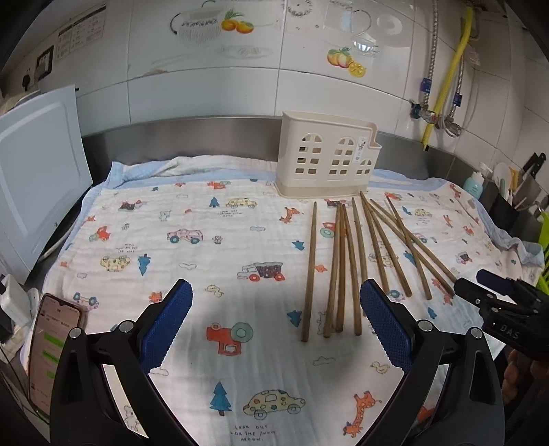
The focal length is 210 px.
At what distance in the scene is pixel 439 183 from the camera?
0.50m

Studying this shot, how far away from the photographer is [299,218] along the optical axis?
328 mm

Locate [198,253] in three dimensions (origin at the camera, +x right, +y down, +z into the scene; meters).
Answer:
(-0.099, 0.040, 0.252)

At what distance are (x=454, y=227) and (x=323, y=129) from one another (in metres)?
0.38

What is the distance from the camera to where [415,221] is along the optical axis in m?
0.36

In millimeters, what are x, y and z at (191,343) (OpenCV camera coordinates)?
(-80, 114, 163)

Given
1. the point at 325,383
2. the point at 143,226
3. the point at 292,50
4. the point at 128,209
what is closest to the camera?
the point at 325,383

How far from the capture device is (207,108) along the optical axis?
38.3 centimetres

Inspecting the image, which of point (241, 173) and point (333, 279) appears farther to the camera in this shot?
point (241, 173)

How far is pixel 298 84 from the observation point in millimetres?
378

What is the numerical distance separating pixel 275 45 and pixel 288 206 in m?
0.33

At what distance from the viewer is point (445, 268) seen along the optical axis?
25.7cm

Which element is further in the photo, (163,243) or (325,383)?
(163,243)

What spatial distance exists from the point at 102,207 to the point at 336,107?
0.54 m

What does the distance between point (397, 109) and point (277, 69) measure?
0.33 meters

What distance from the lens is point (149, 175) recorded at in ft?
1.26

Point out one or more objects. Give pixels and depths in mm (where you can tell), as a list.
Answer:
- chopsticks (343,264): 258 mm
- phone (51,347)
- printed cloth (192,240): 266 mm
- white appliance (38,172)

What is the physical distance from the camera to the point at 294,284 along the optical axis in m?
0.23
